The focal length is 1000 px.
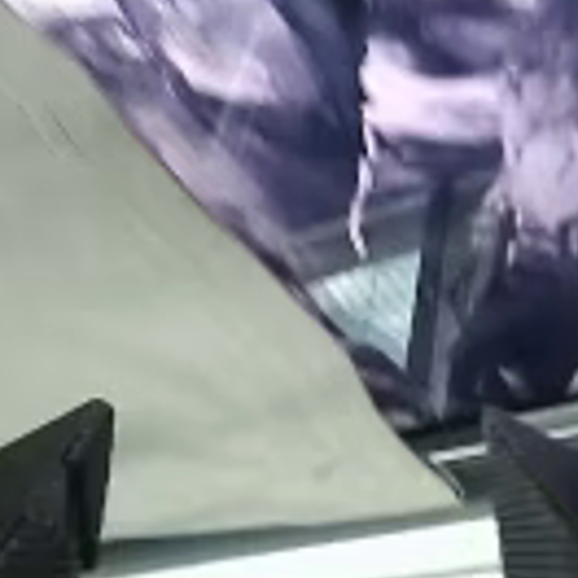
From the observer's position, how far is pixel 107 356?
1.027 feet

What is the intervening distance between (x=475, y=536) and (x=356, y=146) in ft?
0.576

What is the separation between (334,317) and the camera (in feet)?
0.935

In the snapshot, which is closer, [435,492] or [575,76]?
[575,76]

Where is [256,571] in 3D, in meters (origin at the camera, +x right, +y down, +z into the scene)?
(-0.013, 0.113, 0.399)

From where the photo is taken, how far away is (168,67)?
0.758 feet

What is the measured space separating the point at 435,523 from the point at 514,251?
13.4 centimetres

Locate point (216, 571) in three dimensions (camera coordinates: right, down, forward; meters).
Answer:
(-0.029, 0.114, 0.404)

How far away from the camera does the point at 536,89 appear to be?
0.223 metres

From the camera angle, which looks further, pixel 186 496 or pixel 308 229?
pixel 186 496

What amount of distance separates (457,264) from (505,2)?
7.6 cm

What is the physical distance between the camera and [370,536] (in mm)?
368

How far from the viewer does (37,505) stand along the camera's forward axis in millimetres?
141

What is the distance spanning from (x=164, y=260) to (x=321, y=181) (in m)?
0.054

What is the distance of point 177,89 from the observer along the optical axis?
0.235 meters

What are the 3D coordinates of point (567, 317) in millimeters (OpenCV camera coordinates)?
(75, 8, 273)

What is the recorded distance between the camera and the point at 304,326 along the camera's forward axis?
0.949 feet

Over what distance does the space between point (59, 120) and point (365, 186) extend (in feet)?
0.253

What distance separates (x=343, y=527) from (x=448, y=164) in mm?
173

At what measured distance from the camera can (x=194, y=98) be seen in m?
0.236
